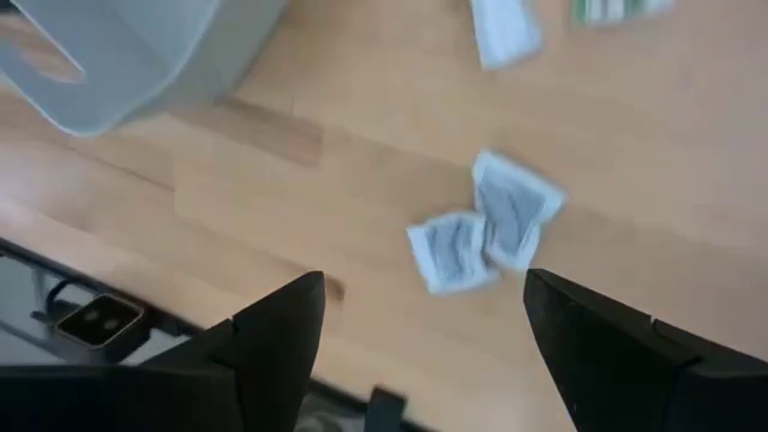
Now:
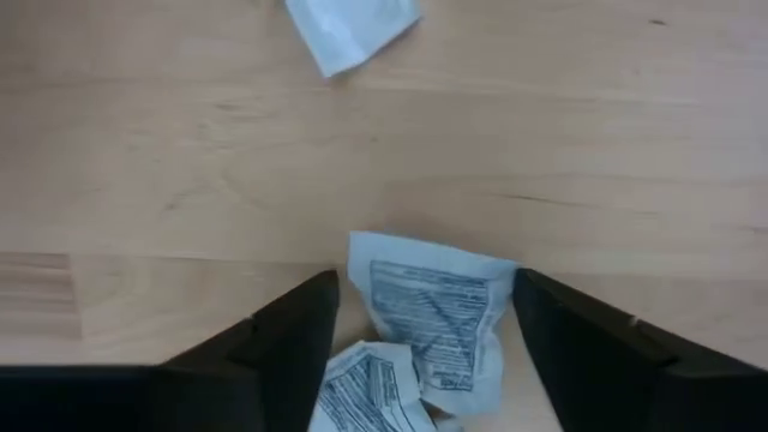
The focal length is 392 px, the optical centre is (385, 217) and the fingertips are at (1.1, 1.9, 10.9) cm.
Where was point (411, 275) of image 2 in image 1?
[505, 181]
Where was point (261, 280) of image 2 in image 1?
[424, 167]
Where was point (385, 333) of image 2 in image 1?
[479, 207]
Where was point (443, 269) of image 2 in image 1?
[524, 184]
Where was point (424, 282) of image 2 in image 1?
[511, 187]
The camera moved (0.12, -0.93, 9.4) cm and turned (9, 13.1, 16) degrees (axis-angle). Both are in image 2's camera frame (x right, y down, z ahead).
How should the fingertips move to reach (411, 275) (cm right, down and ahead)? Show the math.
Same point in image 1: (505, 181)
Lens distortion: small
Without the rotation = (505, 181) rotated by (-9, -13.1, -16) degrees = (407, 224)
Disparity in y = 224 - 275 = -51 px
Pixels from centre = 224 - 217 = 7 px
Depth = (focal length * move down - pixels from centre * move ahead) / disparity = (392 * (-0.93) - 7 * 9.4) / (-51) = (-364.56 - 65.8) / (-51) = -430.36 / (-51) = 8.4 cm
Right of the camera = (x - centre x) * depth / focal length = (411 - 385) * 8.4 / 392 = 0.6 cm
Down from the camera = (y - centre y) * depth / focal length = (275 - 217) * 8.4 / 392 = 1.2 cm
From the fingertips = (right, down, depth) - fingertips = (0.6, 1.2, 8.4) - (1.1, 1.9, 10.9) = (-0.5, -0.7, -2.5) cm
Between the fingers? maybe
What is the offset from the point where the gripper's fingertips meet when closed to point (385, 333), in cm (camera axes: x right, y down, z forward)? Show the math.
Same point in image 1: (479, 207)
Lens distortion: small
Without the rotation = (479, 207) rotated by (-9, -13.1, -16) degrees = (391, 255)
Disparity in y = 255 - 333 = -78 px
Pixels from centre = 255 - 217 = 38 px
Depth = (focal length * move down - pixels from centre * move ahead) / disparity = (392 * (-0.93) - 38 * 9.4) / (-78) = (-364.56 - 357.2) / (-78) = -721.76 / (-78) = 9.3 cm
Right of the camera = (x - centre x) * depth / focal length = (385 - 385) * 9.3 / 392 = 0.0 cm
Down from the camera = (y - centre y) * depth / focal length = (333 - 217) * 9.3 / 392 = 2.8 cm
From the fingertips = (right, down, depth) - fingertips = (0.0, 2.8, 9.3) - (1.1, 1.9, 10.9) = (-1.1, 0.9, -1.6) cm
Between the fingers? yes
